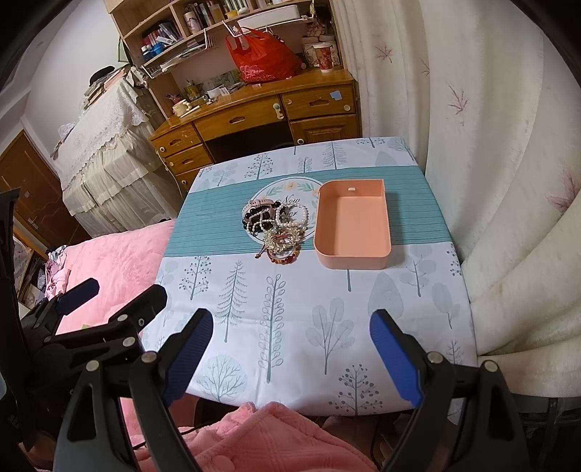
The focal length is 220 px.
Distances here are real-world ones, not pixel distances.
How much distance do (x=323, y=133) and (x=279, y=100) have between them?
0.282 m

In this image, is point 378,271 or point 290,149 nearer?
point 378,271

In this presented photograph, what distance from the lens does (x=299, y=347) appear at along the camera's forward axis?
0.332 meters

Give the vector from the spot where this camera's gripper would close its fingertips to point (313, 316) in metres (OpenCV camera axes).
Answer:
(0.036, 0.072, 0.225)

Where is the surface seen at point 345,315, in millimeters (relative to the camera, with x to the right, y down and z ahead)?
(88, 105, 340)

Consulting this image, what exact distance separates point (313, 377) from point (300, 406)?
0.170 ft

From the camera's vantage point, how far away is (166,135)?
1025mm

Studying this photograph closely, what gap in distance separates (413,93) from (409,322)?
0.503 meters

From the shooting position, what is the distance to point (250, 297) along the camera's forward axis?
0.400 metres

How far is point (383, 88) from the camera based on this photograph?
1.673 feet

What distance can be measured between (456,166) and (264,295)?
42.1 centimetres

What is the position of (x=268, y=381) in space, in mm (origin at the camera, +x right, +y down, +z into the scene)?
(-36, 211, 312)

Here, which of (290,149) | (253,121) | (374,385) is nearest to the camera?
(374,385)

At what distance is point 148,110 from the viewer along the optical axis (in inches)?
40.51

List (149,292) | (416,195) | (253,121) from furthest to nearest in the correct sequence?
(253,121), (416,195), (149,292)

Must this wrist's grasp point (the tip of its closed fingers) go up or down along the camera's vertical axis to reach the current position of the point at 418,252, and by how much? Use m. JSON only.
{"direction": "up", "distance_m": 0.032}

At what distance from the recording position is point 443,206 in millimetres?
380

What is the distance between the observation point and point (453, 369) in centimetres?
6.2

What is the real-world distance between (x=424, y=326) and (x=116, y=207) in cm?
199.8

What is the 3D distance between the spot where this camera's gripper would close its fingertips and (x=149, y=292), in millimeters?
97

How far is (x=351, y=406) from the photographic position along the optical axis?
0.856 feet

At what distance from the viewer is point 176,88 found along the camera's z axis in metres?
1.142

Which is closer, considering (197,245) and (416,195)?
(416,195)

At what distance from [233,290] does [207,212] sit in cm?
25.7

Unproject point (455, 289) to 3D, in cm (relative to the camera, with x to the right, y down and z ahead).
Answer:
(28.6, 6.8, 30.4)

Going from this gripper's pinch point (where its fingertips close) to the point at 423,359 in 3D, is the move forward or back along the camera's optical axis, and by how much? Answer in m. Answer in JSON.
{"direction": "back", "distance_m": 0.057}

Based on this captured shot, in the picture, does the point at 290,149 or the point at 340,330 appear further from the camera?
the point at 290,149
